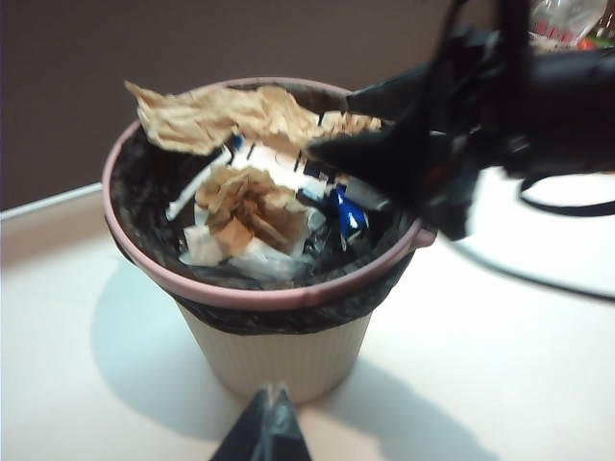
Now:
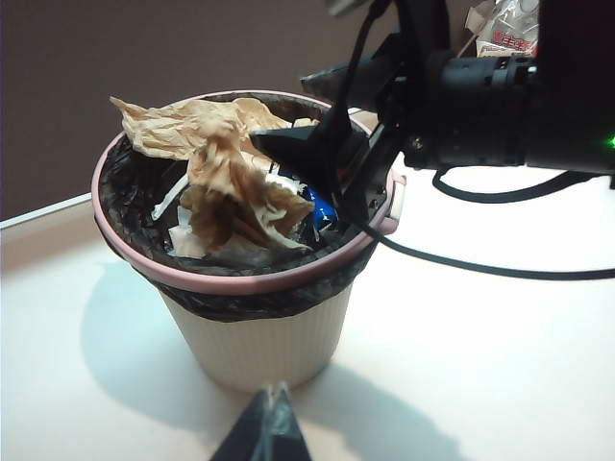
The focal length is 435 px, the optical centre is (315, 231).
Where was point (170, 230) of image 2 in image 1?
[185, 230]
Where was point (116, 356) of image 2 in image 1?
[127, 356]
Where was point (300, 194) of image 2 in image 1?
[326, 196]
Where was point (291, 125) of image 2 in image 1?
[319, 118]
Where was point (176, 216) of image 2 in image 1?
[192, 216]
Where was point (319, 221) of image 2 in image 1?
[347, 227]
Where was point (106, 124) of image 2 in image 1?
[123, 111]
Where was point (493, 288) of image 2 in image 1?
[528, 300]
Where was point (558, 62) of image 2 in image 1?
moved
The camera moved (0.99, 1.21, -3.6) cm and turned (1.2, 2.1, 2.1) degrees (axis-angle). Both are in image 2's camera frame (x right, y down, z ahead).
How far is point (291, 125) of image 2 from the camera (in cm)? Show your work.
In image 1: (319, 118)
Lens distortion: small
With the camera's turn undone = (319, 118) rotated by (-1.2, -2.1, -2.1) degrees = (299, 128)
Shift in x = 299 - 291 = 8 px, too small to triangulate
Depth: about 44.3 cm
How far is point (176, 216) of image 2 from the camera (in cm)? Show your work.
In image 1: (192, 216)
Lens distortion: small
With the camera's turn undone = (192, 216) rotated by (-1.2, -2.1, -2.1) degrees = (174, 230)
Shift in y = 230 - 216 = 14 px
Pixels from centre = 230 - 231 = -1 px
Depth = (focal length * move down - pixels from centre * move ahead) / shift = (435 * 1.21 - (-1) * (-3.6)) / 14 = (526.35 - 3.6) / 14 = 522.75 / 14 = 37.3 cm
